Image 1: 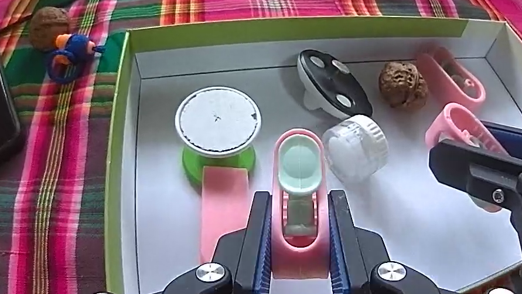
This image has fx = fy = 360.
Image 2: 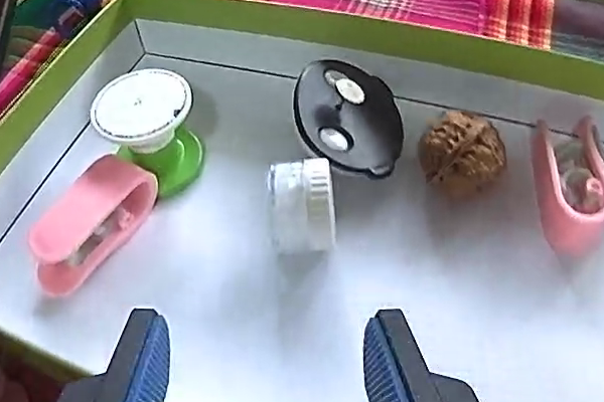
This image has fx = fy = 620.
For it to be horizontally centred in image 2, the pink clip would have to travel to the right.
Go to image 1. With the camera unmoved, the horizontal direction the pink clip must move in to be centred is left.
